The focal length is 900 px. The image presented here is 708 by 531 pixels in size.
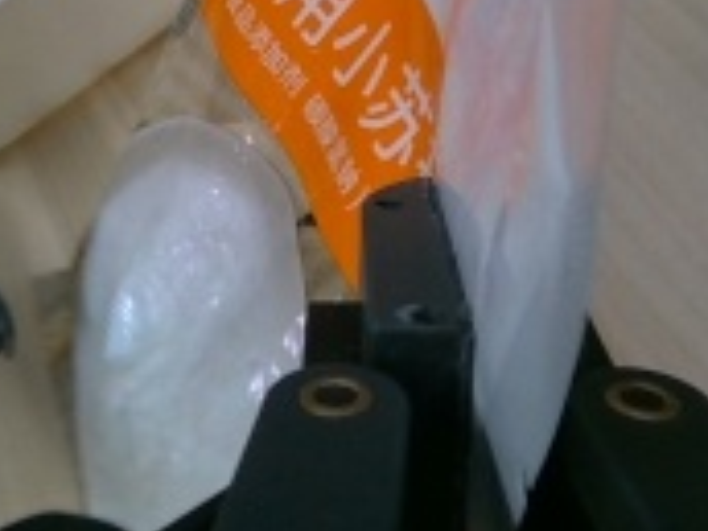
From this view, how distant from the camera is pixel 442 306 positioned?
0.08 meters

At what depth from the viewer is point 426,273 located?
0.289 feet

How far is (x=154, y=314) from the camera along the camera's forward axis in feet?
0.64

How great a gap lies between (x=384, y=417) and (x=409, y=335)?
1.1 centimetres

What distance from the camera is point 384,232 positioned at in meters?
0.10

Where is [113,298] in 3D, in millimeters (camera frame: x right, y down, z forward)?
(-53, 7, 200)

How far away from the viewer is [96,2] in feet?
0.80

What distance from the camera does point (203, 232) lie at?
7.61 inches

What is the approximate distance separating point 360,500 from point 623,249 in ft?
0.48

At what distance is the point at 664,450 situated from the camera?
0.07 meters

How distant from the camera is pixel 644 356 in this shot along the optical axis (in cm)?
18.4

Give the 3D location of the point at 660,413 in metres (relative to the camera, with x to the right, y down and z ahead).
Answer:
(0.024, 0.011, 0.071)

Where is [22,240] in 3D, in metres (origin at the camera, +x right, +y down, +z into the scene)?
(-0.096, -0.007, 0.258)

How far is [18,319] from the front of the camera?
9.72 inches
